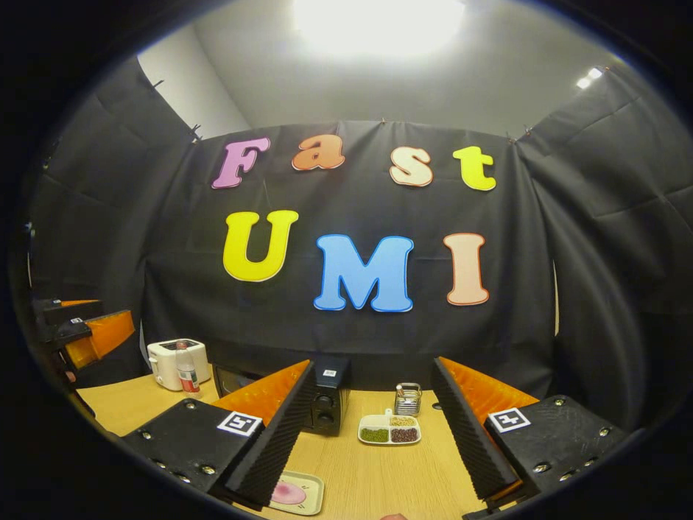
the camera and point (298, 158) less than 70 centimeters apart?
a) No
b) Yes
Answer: a
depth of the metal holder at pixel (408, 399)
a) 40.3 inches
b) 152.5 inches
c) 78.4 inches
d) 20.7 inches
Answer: d
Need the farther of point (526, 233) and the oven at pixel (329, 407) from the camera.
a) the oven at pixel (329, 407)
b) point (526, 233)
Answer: b
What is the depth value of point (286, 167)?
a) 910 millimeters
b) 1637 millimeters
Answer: a
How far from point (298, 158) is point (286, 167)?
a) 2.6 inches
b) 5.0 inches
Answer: a
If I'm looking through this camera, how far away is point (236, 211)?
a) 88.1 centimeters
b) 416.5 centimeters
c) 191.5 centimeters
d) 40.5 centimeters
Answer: a
